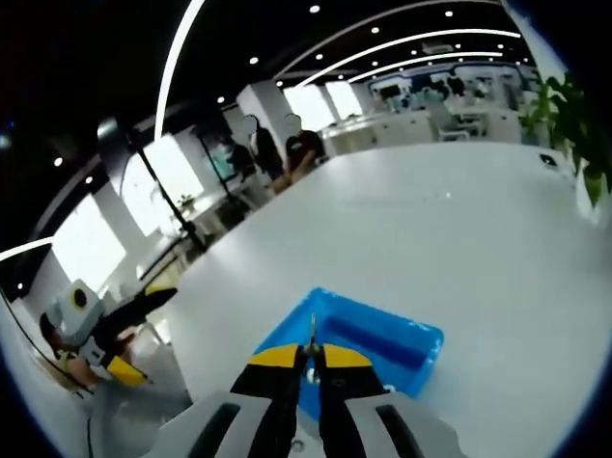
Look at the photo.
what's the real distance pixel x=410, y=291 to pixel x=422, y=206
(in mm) 234 millimeters
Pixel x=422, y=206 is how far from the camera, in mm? 395 millimeters
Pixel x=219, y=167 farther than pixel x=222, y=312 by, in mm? 1449 millimeters
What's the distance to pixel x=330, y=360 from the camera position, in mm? 79 millimeters
